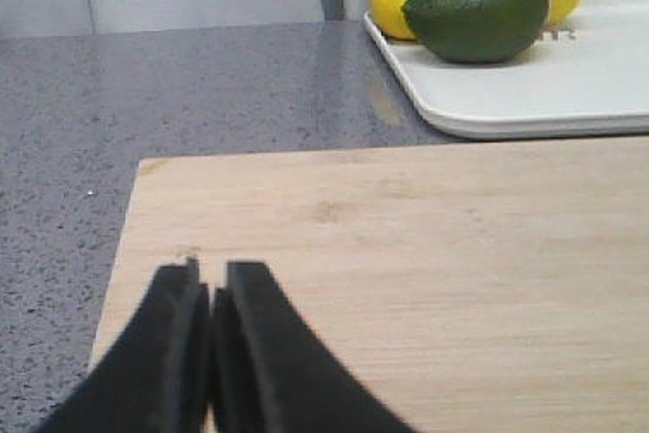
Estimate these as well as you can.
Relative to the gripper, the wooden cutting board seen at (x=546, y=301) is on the right.
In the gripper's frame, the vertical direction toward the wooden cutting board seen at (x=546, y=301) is down.
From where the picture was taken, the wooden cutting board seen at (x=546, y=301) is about 264 mm away.
